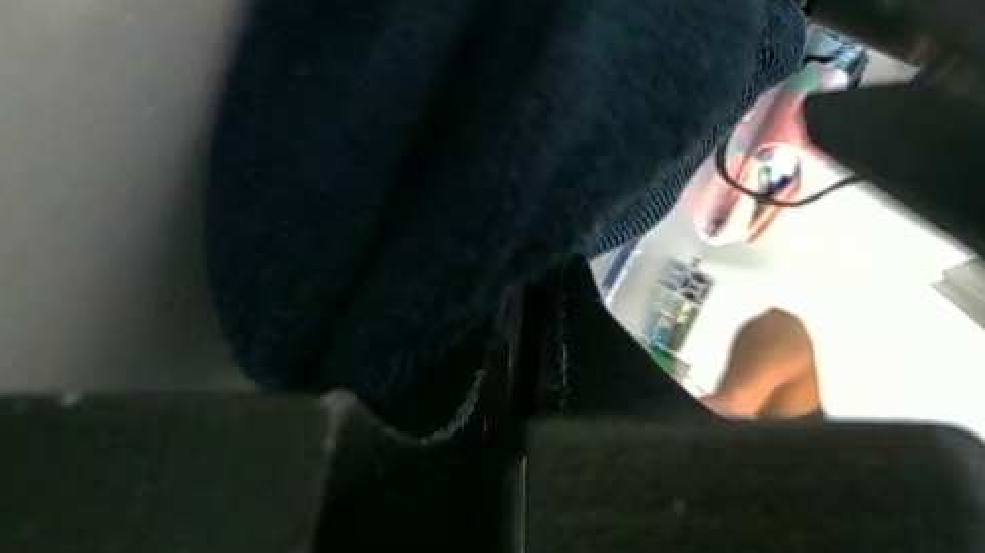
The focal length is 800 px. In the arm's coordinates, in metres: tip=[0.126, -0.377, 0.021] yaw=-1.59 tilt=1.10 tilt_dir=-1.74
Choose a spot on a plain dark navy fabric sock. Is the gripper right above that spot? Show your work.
Plain dark navy fabric sock: at (479, 75)
Where the gripper would land: (487, 227)
Error right in the image ~ -0.014 m
Error up in the image ~ 0.072 m
Image right, in the arm's axes = (cos(yaw), sin(yaw)) = (cos(-1.59), sin(-1.59)) = (-0.019, -1.000)
Image up, in the arm's axes = (-sin(yaw), cos(yaw)) = (1.000, -0.019)
Move = error right * image right + error up * image up = -0.014 * (-0.019, -1.000) + 0.072 * (1.000, -0.019) = (0.072, 0.013) m
Target = tip + move = (0.126, -0.377) + (0.072, 0.013) = (0.198, -0.364) m
Length of the move = sqrt(0.072**2 + 0.013**2) = 0.073 m
Lined up (within 0.02 m)? 0.073 >= 0.02, so no
